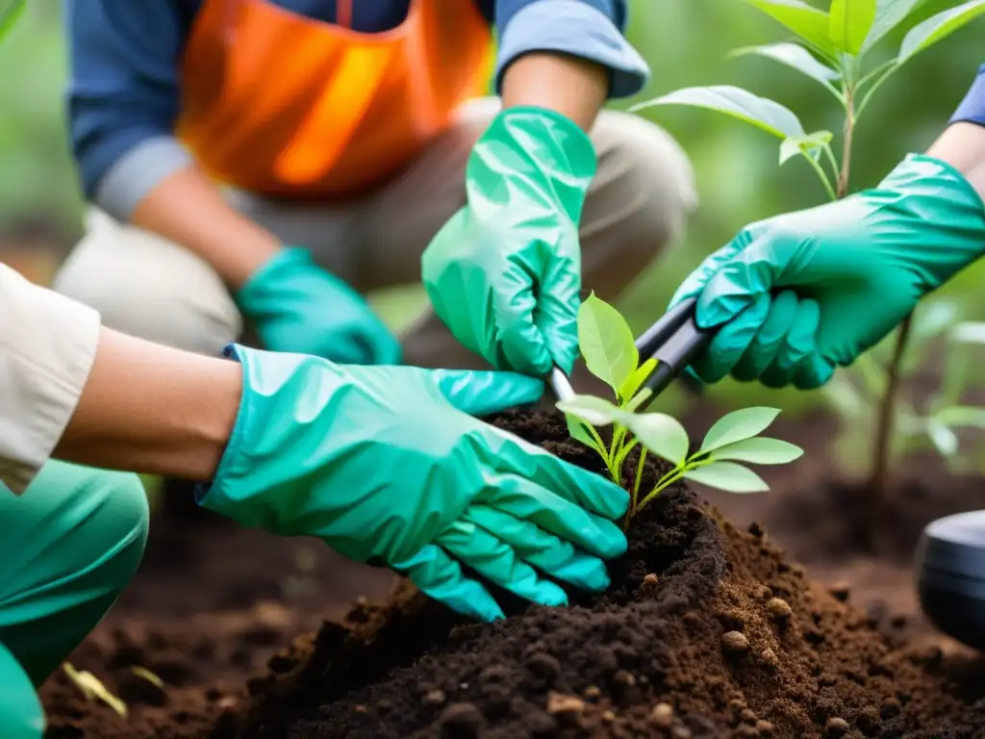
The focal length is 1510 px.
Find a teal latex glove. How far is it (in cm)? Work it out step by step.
Position in the image: (415, 478)
Edge pixels: (238, 419), (624, 548)
Size in the image = sqrt((624 - 238)^2 + (548 - 419)^2) = 407 px
Real size: about 22.0 cm
Depth = focal length * real size / size in the image = 1510 * 22.0 / 407 = 81.6 cm
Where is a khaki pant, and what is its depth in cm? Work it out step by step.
Position in the image: (383, 237)
Edge pixels: (58, 291), (694, 188)
Size in the image = sqrt((694 - 58)^2 + (291 - 188)^2) = 644 px
Real size: about 52.0 cm
Depth = focal length * real size / size in the image = 1510 * 52.0 / 644 = 121.9 cm
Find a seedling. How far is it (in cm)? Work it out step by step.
Position in the image: (660, 427)
Edge pixels: (579, 343), (767, 489)
Size in the image = sqrt((767 - 579)^2 + (489 - 343)^2) = 238 px
Real size: about 12.5 cm
Depth = focal length * real size / size in the image = 1510 * 12.5 / 238 = 79.3 cm
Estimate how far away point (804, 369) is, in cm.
95.2
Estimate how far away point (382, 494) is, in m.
0.809
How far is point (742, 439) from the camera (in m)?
0.798
